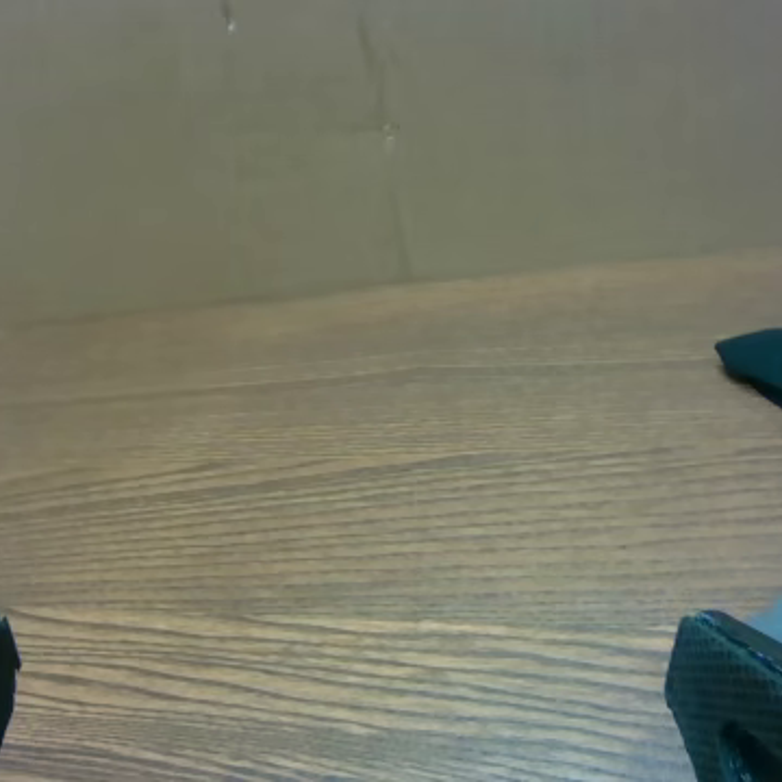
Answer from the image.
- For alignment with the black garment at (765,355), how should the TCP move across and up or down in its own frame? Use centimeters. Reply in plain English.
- To line the gripper up with the black garment at (765,355) in its own frame, it should move 24.0 centimeters right and 7.8 centimeters down.
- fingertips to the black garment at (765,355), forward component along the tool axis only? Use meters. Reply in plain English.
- For the fingertips to be even with the black garment at (765,355), the arm must advance 0.301 meters.
